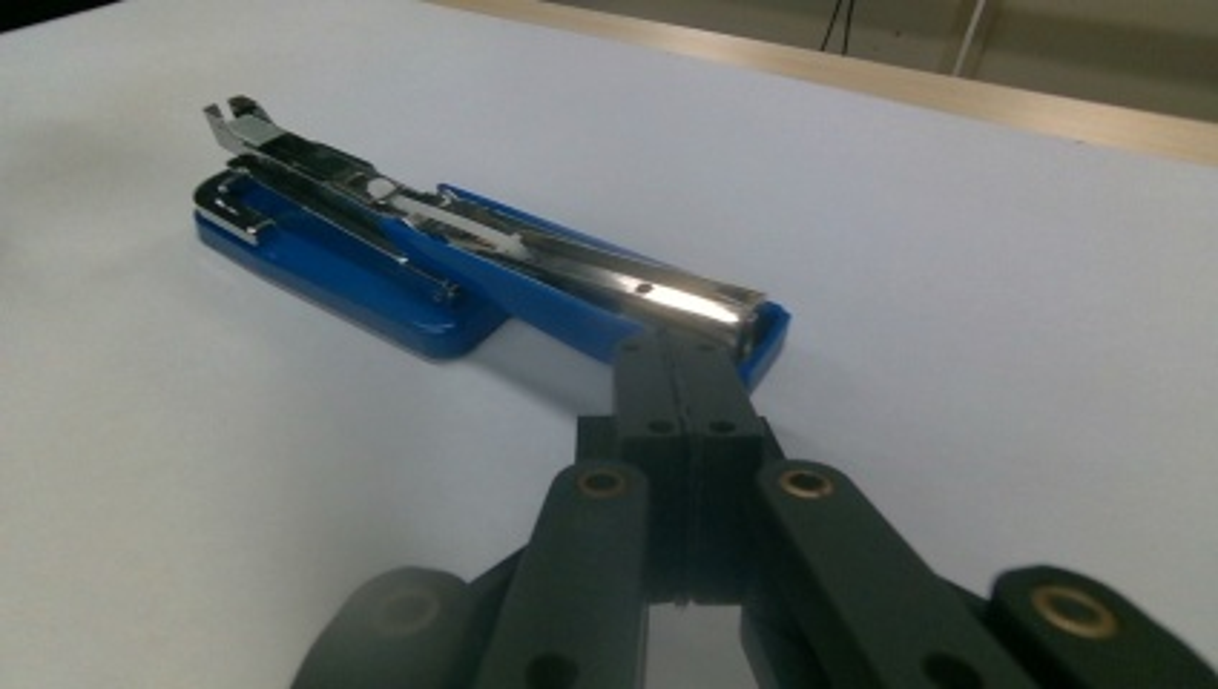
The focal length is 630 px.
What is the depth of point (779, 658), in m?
0.06
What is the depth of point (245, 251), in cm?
20.8
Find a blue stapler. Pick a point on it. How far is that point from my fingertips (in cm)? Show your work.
Where the fingertips would meet: pixel (656, 391), depth ~ 11.2 cm
Blue stapler: pixel (429, 265), depth ~ 17.6 cm
Ahead = object depth - fingertip depth = 17.6 - 11.2 = 6.4 cm
Right of the fingertips ~ -5.9 cm
Down from the fingertips ~ -3.1 cm
Total distance = sqrt(ahead**2 + right**2 + down**2) = sqrt(6.4**2 + (-5.9)**2 + (-3.1)**2) = 9.2 cm
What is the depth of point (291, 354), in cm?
18.4
